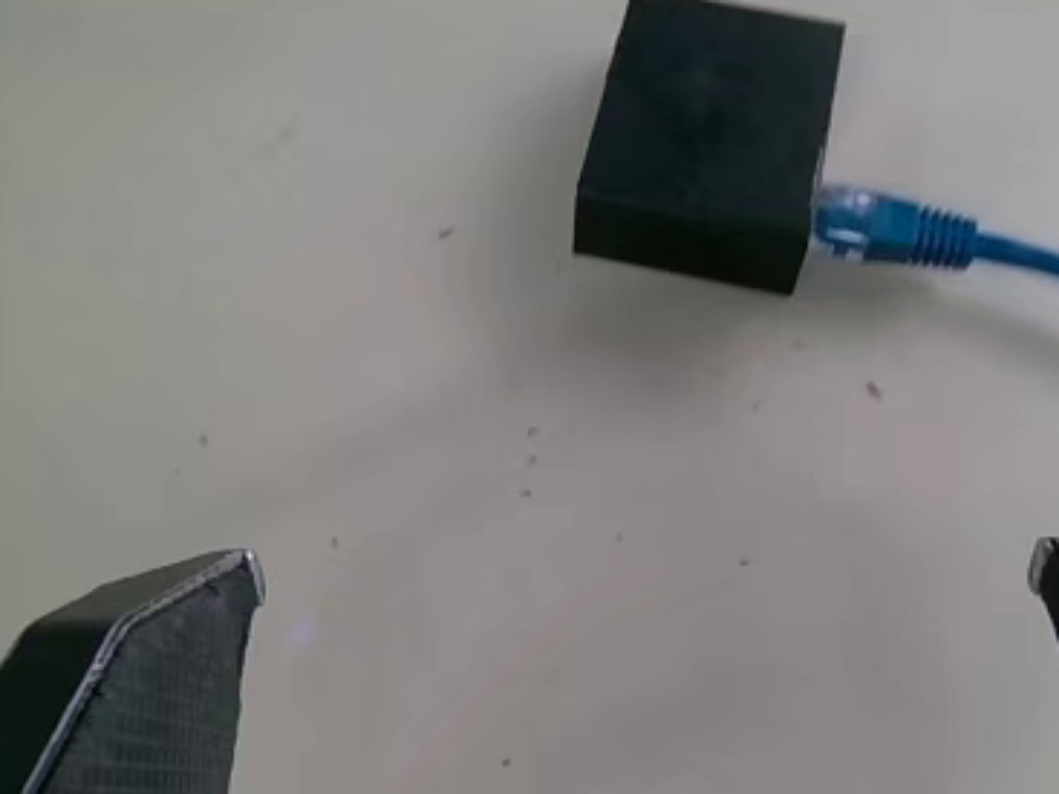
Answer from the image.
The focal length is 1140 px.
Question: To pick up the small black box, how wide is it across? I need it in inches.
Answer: Around 1.6 inches across.

